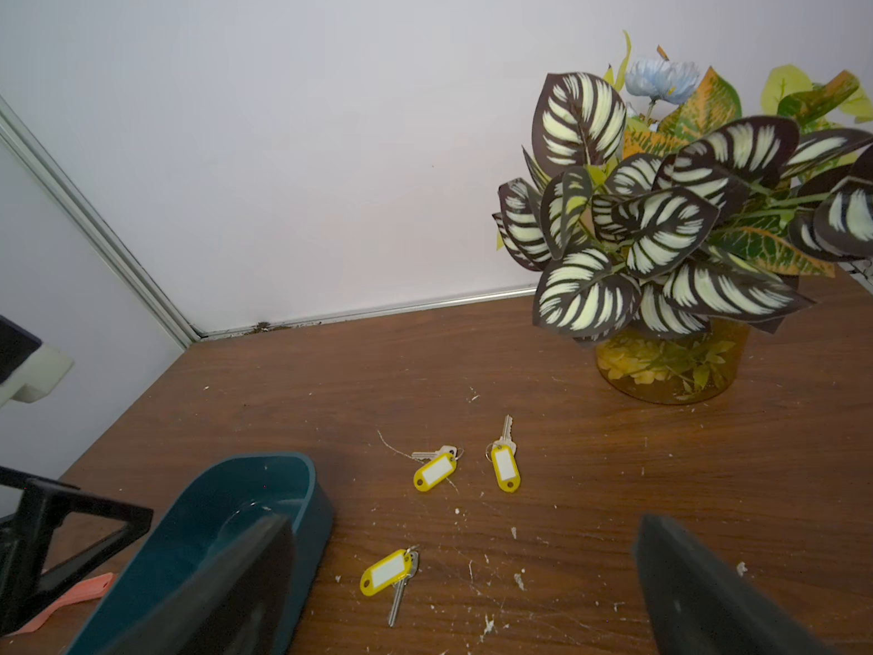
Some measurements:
- Suppose a depth sensor's output is colored so far things are bright and near things are dark. Which of the potted plant or the yellow-tagged key at x=389, y=571 shows up darker?
= the potted plant
- If this image were a map with north pointing up, which of the yellow-tagged key at x=389, y=571 or the potted plant would lie further north?
= the potted plant
- Trading the positions of the yellow-tagged key at x=389, y=571 and the potted plant, which of them, the yellow-tagged key at x=389, y=571 or the potted plant, moves to the right?
= the yellow-tagged key
- From the camera's view, a person staring at the potted plant hears 'look at the yellow-tagged key at x=389, y=571'. Which way do they turn, right or left?
= left
- Suppose the image is mirrored top-to-bottom; is the potted plant then positioned lower in it than the yellow-tagged key at x=389, y=571?
= yes
